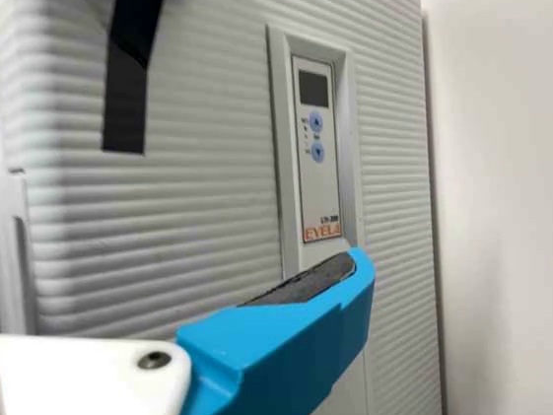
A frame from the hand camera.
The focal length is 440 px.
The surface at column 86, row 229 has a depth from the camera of 13.4 cm.
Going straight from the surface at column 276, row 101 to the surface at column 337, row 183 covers 5.1 cm.
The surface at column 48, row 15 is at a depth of 12.9 cm.
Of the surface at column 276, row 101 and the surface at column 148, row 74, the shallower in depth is the surface at column 148, row 74.
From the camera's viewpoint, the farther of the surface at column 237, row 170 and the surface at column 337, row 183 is the surface at column 337, row 183.
